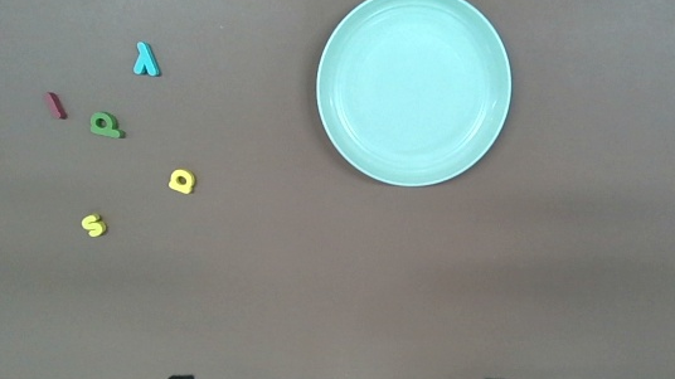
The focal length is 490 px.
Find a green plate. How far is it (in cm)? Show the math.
Pixel: (413, 74)
Edge pixels: (317, 86), (510, 86)
Size in the image = 510 - 317 = 193 px
Physical size: about 19.7 cm
Depth = focal length * physical size / size in the image = 490 * 19.7 / 193 = 50.0 cm
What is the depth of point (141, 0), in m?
0.498
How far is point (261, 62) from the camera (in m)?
0.515
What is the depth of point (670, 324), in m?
0.598
